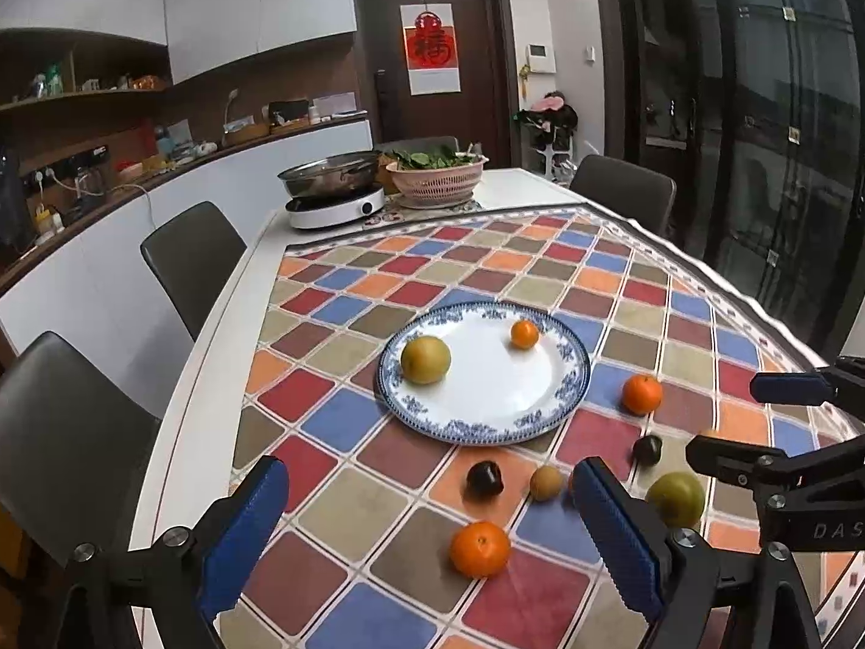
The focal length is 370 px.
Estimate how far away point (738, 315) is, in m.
0.420
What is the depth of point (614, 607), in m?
0.187
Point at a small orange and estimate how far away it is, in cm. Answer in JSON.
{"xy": [525, 333], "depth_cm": 39.0}
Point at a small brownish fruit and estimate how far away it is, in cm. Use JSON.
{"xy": [546, 483], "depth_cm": 25.4}
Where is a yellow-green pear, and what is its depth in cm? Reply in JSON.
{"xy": [426, 359], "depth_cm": 35.1}
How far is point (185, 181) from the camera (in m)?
1.278
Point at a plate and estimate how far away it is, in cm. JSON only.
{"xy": [569, 364], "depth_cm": 36.5}
